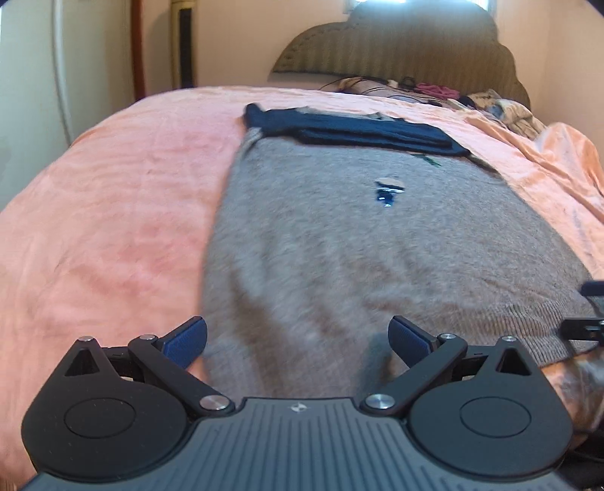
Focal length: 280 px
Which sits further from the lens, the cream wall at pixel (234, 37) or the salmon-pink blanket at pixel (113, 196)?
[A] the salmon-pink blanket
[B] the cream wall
[B] the cream wall

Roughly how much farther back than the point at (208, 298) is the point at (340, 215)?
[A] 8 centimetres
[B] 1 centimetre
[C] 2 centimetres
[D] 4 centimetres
[A] 8 centimetres

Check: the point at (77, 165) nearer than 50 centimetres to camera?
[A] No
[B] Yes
[B] Yes

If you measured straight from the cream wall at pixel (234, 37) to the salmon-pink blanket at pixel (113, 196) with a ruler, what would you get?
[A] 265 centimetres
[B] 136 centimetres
[B] 136 centimetres

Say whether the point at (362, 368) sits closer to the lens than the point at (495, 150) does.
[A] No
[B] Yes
[B] Yes

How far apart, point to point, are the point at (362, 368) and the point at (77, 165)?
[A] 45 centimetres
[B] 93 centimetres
[A] 45 centimetres

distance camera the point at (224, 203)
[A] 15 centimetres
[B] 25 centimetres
[B] 25 centimetres

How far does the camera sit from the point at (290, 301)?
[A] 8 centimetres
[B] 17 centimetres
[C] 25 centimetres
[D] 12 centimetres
[B] 17 centimetres

